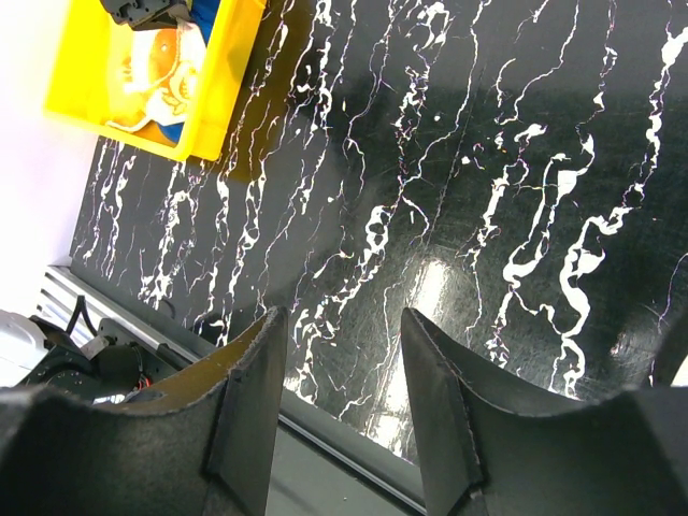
Given 90 cm, is the surface at x=355, y=311 nearer the camera than that?
Answer:
Yes.
Is it the surface at x=380, y=240 or the surface at x=570, y=189 that's closer to the camera?
Answer:
surface at x=570, y=189
What's the range from the camera to the surface at x=317, y=44? Give it in cm.
Answer:
45
What's the depth to the surface at x=546, y=246? Give it in cm.
Answer:
31
What is the distance between the surface at x=595, y=49 and the surface at x=355, y=311, measured point to point? Give it in cm.
Answer:
28
